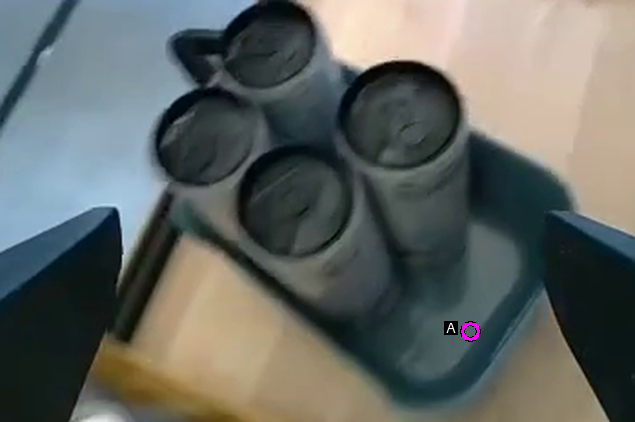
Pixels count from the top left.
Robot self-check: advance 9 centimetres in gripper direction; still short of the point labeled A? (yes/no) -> Yes.
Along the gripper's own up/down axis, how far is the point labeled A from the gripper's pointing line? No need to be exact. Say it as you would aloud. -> Seventeen centimetres down.
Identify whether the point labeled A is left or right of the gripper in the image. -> Right.
